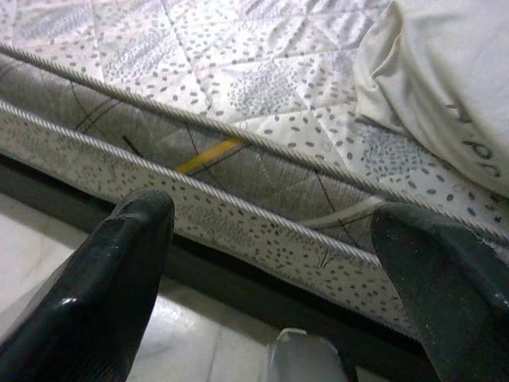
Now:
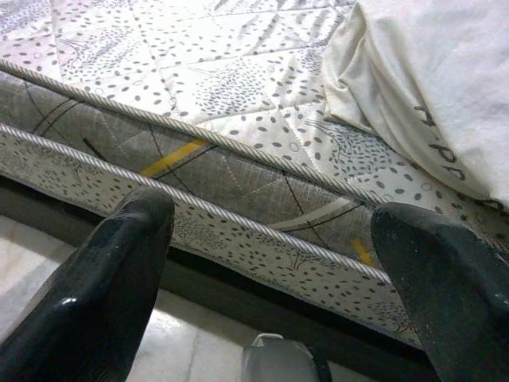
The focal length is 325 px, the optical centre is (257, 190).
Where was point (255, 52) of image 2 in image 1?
[286, 55]
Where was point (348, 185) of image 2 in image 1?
[380, 184]
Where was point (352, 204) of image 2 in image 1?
[384, 203]
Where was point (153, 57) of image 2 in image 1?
[188, 59]
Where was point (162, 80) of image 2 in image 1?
[198, 81]
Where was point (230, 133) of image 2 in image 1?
[264, 132]
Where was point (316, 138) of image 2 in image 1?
[347, 138]
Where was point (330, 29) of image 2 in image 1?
[359, 33]
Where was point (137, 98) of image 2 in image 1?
[174, 98]
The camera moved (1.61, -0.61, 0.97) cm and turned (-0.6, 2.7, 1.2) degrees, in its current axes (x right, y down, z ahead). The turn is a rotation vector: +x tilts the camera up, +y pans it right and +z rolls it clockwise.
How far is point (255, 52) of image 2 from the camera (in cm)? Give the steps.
Same point in image 1: (286, 55)
Lens distortion: small
Corrected for the turn = (286, 55) rotated by (0.6, -2.7, -1.2) degrees = (268, 51)
Shift in x = 268 − 255 = 13 px
Pixels from centre = 268 − 257 = 11 px
Depth = (focal length × move right − pixels from centre × move ahead) ÷ shift = (325 × 1.61 − 11 × 0.97) ÷ 13 = (523.25 − 10.67) ÷ 13 = 512.58 ÷ 13 = 39.4 cm
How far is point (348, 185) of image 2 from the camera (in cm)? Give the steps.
Same point in image 1: (380, 184)
Lens distortion: small
Corrected for the turn = (380, 184) rotated by (0.6, -2.7, -1.2) degrees = (363, 178)
Shift in x = 363 − 348 = 15 px
Pixels from centre = 363 − 257 = 106 px
Depth = (focal length × move right − pixels from centre × move ahead) ÷ shift = (325 × 1.61 − 106 × 0.97) ÷ 15 = (523.25 − 102.82) ÷ 15 = 420.43 ÷ 15 = 28.0 cm
